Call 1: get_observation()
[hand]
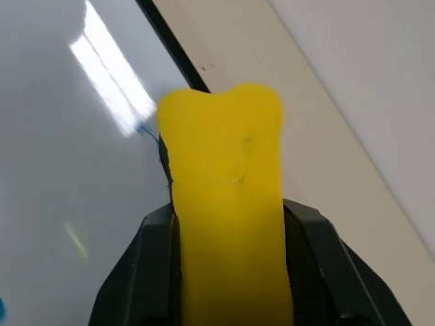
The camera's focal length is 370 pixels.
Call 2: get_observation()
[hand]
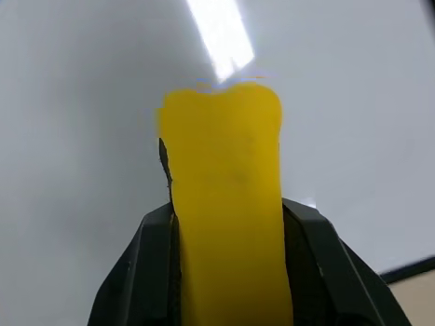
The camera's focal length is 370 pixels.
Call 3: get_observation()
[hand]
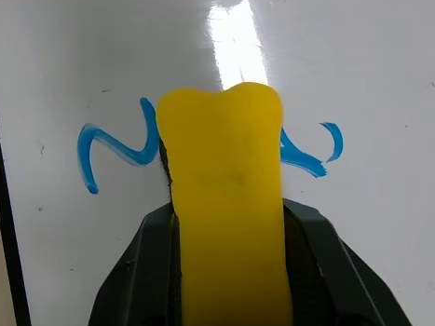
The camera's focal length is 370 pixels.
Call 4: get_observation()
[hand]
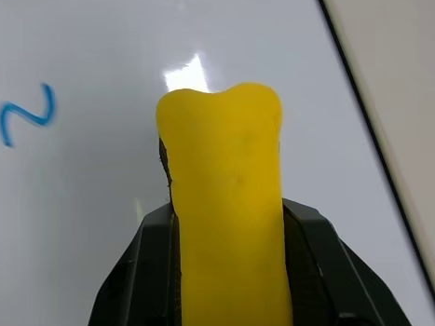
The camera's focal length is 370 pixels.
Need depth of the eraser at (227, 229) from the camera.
8.4 centimetres.

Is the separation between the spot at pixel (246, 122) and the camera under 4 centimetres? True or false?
False.

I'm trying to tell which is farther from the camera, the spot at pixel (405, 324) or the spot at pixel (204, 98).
The spot at pixel (204, 98).

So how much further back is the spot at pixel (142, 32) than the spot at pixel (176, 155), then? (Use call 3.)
4.1 centimetres.

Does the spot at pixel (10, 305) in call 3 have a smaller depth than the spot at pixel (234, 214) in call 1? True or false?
False.

